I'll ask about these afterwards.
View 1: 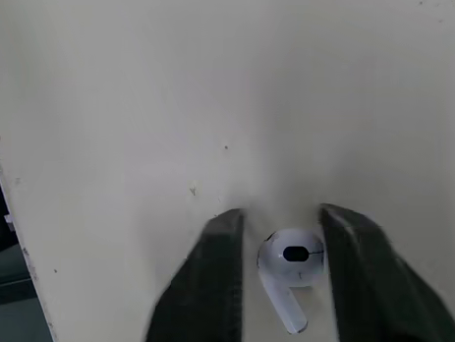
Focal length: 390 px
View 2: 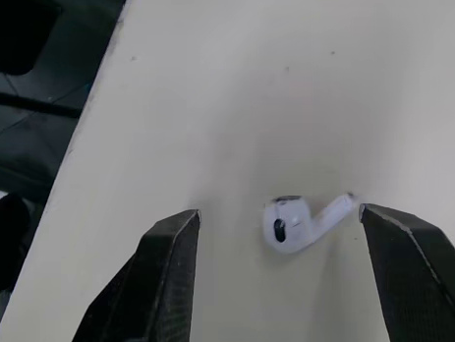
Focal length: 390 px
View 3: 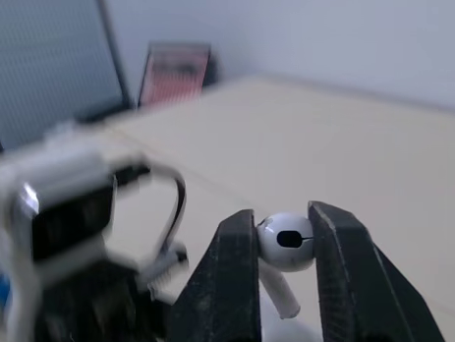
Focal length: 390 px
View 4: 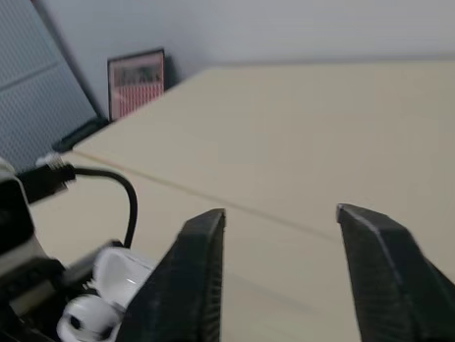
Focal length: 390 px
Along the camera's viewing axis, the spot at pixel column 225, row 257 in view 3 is 7.3 centimetres out.
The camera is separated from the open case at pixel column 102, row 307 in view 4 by 16.1 centimetres.
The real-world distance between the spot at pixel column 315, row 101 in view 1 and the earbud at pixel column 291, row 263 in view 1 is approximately 4.4 centimetres.
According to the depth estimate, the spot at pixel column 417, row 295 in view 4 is 6.0 centimetres from the camera.
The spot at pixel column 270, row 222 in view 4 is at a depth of 38.6 centimetres.
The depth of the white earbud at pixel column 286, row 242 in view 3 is 9.3 centimetres.
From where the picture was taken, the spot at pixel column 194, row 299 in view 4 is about 6.3 centimetres away.
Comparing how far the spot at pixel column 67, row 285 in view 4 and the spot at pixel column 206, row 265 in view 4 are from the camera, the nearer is the spot at pixel column 206, row 265 in view 4.
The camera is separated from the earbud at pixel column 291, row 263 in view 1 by 10.5 centimetres.
